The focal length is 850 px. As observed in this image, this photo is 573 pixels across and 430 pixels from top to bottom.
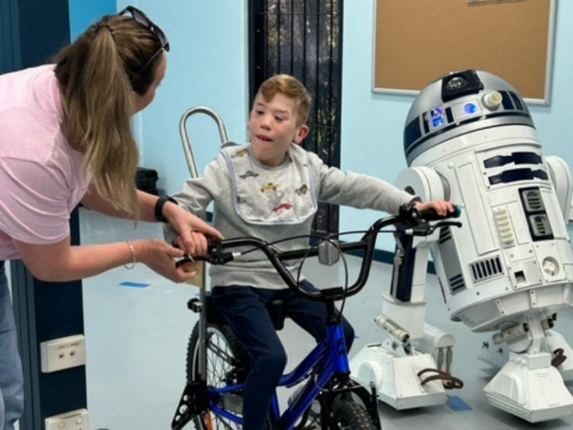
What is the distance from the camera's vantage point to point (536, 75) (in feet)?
15.2

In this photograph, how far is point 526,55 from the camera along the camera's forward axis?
15.2 ft

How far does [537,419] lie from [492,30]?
2450mm

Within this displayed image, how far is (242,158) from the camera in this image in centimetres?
260

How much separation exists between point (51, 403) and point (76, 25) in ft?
18.4

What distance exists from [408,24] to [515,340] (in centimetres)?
255

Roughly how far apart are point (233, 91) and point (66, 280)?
4.82 m

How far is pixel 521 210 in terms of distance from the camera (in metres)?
3.13

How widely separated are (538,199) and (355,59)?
2.65 metres

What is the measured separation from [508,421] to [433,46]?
8.42ft

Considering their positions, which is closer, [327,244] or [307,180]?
[327,244]

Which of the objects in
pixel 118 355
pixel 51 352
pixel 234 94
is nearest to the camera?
pixel 51 352

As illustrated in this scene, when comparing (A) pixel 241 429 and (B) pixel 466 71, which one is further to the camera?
(B) pixel 466 71

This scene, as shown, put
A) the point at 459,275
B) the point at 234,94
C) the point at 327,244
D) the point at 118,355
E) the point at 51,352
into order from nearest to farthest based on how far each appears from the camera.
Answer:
the point at 327,244 < the point at 51,352 < the point at 459,275 < the point at 118,355 < the point at 234,94

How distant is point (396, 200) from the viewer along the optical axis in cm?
260

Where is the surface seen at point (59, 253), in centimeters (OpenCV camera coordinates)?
(-48, 8, 178)

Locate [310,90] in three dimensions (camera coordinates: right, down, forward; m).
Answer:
(0.17, -0.90, 6.09)

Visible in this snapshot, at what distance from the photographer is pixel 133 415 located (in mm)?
3264

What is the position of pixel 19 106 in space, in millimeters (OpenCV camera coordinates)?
(-552, -224, 1745)

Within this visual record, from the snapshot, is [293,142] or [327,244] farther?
[293,142]

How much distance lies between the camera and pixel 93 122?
5.50ft

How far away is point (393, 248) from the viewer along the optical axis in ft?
18.1

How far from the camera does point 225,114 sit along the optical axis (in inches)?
263
